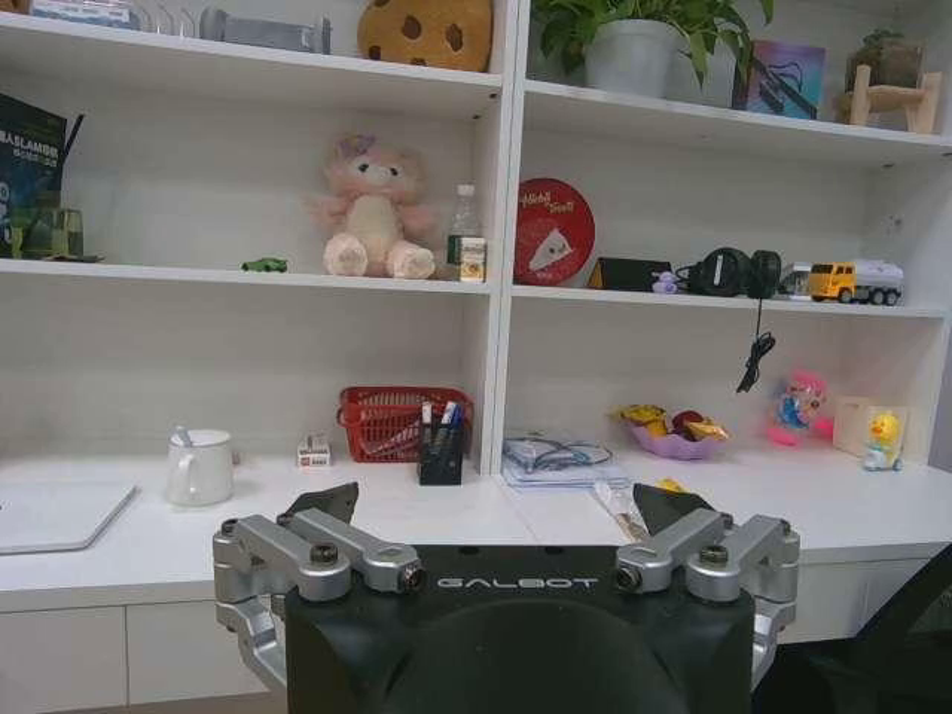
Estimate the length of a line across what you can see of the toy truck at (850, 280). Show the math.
Physical size ≈ 20.8 cm
Edge pixels: (810, 278), (902, 284)
Size in pixels = √((902 - 810)² + (284 - 278)²) = 92 px
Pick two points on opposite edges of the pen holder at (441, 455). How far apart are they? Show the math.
Physical size ≈ 7.0 cm
Edge pixels: (420, 454), (462, 457)
Size in pixels = √((462 - 420)² + (457 - 454)²) = 42 px
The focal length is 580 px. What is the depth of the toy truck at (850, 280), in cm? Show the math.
Depth = focal length · physical size / size in pixels = 580 · 20.8 / 92 = 131.1 cm
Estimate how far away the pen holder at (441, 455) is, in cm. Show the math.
Depth = focal length · physical size / size in pixels = 580 · 7.0 / 42 = 96.7 cm
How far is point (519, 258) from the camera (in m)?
1.177
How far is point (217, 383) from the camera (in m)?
1.168
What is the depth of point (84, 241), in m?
1.085
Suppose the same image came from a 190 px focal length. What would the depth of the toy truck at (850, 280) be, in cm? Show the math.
Depth = focal length · physical size / size in pixels = 190 · 20.8 / 92 = 43.0 cm
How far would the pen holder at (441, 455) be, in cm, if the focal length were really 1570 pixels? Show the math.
Depth = focal length · physical size / size in pixels = 1570 · 7.0 / 42 = 261.7 cm
